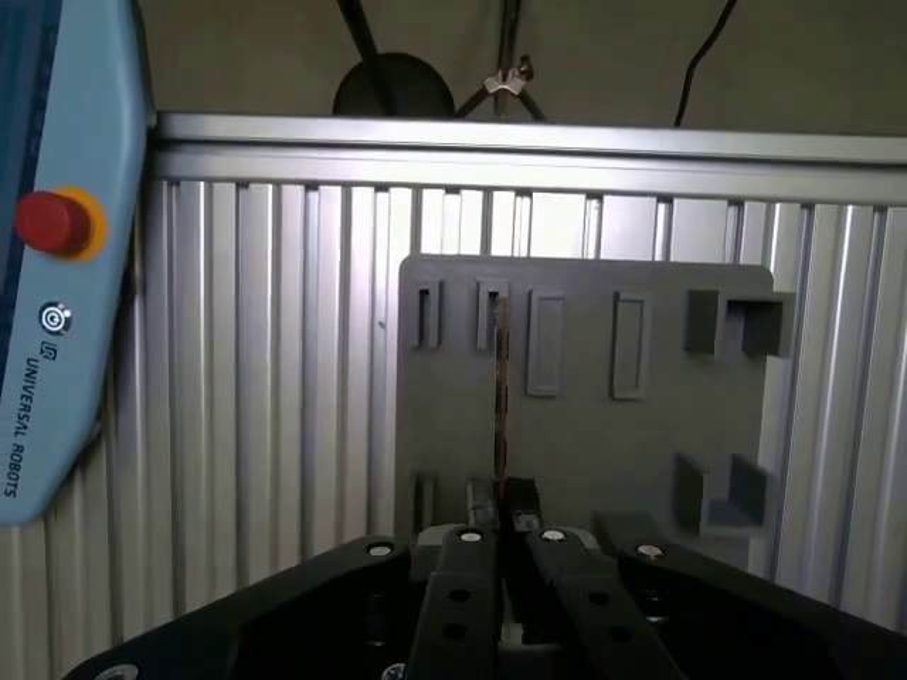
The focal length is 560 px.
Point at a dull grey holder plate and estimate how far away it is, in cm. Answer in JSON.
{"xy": [638, 357], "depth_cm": 30.4}
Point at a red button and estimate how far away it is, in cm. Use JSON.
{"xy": [51, 220], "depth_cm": 26.0}
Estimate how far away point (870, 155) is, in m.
0.302
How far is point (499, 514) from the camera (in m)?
0.147
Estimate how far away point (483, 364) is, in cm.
31.3
